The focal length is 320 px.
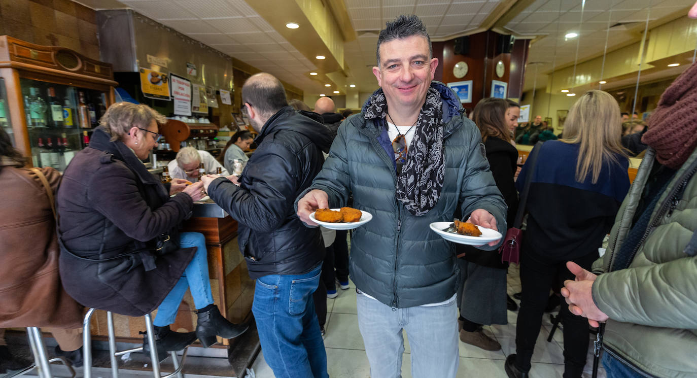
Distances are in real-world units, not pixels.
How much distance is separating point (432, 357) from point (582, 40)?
7629mm

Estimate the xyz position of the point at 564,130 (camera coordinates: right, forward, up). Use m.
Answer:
(1.30, 1.90, 0.35)

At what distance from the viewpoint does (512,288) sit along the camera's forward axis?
11.0 feet

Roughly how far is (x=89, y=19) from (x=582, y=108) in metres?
5.01

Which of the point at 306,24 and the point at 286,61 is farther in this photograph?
the point at 286,61

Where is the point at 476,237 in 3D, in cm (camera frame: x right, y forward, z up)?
(37, 92, -14)

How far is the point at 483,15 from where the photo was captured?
189 inches

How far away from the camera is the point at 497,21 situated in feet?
17.1

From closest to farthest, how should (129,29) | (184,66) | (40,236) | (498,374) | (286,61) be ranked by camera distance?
1. (40,236)
2. (498,374)
3. (129,29)
4. (184,66)
5. (286,61)

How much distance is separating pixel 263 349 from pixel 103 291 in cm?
83

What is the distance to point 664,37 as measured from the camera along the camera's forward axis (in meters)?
4.70

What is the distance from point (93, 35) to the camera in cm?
377

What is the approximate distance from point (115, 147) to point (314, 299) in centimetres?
166

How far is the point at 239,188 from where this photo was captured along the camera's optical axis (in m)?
1.52

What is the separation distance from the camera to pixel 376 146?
4.09ft

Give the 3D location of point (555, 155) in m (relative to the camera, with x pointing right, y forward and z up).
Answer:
(1.21, 1.84, 0.20)

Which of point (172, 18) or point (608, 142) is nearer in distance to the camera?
point (608, 142)

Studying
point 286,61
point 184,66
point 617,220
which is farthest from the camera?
point 286,61

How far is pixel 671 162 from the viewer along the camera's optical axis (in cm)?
86

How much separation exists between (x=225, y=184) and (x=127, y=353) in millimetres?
1547

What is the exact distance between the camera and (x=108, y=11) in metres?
3.76

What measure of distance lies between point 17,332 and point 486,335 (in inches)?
141
